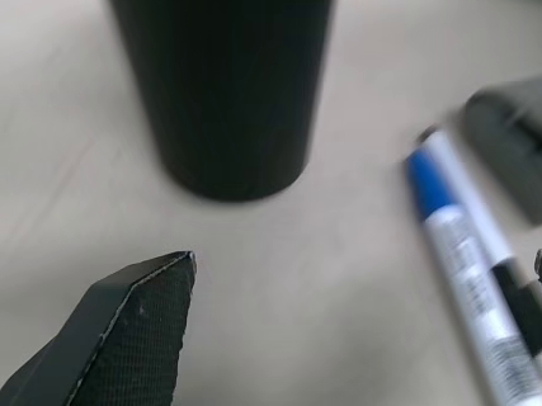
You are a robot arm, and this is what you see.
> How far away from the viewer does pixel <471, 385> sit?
5.3 in
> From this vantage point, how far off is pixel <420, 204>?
6.9 in
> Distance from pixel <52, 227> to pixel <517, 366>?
5.7 in
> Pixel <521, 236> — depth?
6.7 in
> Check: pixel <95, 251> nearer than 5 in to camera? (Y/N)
N
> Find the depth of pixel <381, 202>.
7.0 in
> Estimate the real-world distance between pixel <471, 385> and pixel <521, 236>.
2.5 in
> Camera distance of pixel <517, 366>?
5.2 in
